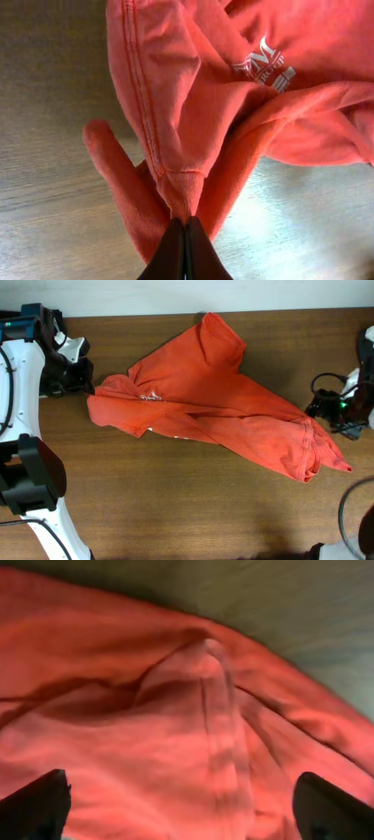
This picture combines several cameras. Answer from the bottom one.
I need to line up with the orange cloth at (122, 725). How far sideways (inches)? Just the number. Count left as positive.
1.8
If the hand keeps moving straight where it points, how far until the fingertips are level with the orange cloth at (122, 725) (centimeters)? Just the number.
11.7
